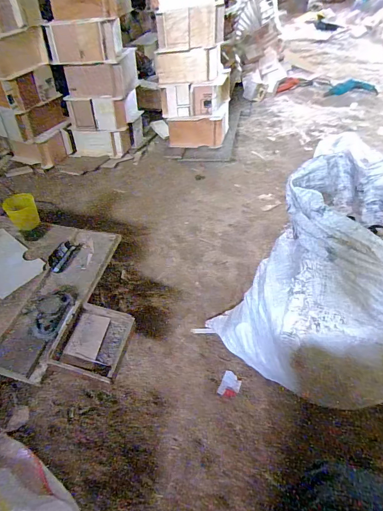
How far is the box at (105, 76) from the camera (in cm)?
133.6
